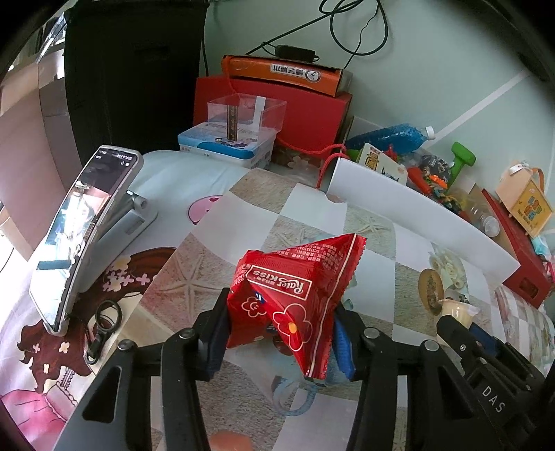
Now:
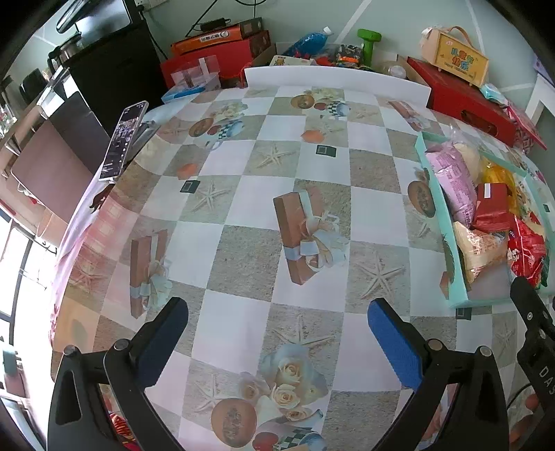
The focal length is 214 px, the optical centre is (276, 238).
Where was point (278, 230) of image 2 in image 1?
out of view
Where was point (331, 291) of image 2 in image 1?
out of view
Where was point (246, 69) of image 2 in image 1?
[340, 161]
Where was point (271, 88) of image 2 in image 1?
[382, 229]
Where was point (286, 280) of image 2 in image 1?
out of view
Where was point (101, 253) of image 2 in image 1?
out of view
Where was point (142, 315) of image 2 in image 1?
out of view
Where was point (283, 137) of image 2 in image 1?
hidden
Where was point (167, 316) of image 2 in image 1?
on the gripper
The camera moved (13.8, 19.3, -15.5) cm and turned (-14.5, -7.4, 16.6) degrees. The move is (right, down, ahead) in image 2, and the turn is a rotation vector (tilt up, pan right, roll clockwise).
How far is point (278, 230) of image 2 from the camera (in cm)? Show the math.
Same point in image 1: out of view, so can't triangulate
Depth by eye ≈ 20.2 cm
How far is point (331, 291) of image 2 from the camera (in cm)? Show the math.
Same point in image 1: out of view, so can't triangulate
Depth by eye ≈ 17.2 cm
